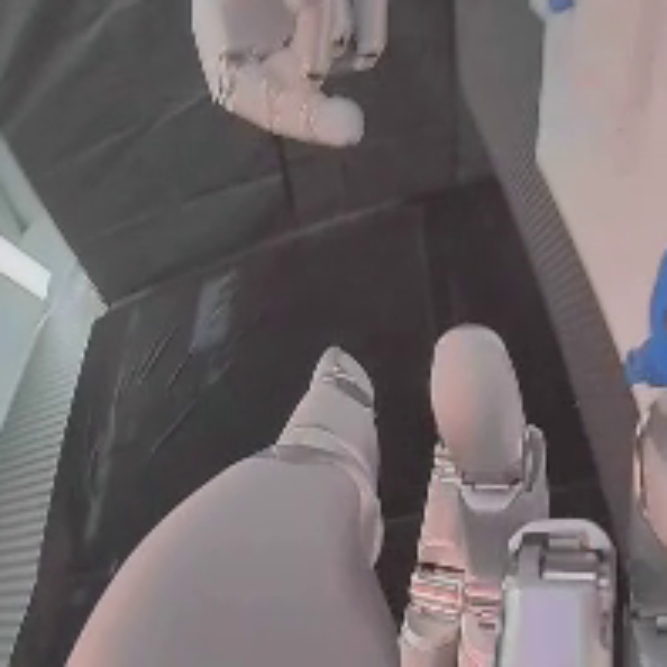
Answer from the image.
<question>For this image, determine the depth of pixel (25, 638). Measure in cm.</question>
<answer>81.7cm</answer>
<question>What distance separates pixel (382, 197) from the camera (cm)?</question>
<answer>135.4cm</answer>
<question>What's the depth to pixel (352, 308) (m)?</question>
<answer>1.110m</answer>
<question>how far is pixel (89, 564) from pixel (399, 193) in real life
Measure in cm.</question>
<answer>111.2cm</answer>
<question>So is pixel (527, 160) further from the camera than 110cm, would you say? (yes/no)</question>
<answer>no</answer>
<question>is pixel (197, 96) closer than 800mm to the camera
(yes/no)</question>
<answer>no</answer>
